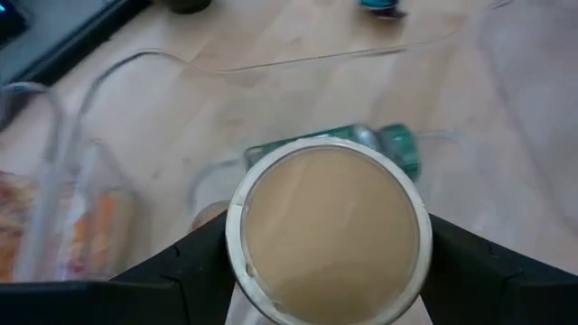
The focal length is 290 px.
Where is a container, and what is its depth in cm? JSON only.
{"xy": [341, 287], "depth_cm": 7.5}
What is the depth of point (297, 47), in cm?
29.7
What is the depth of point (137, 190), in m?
0.229
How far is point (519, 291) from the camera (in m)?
0.054
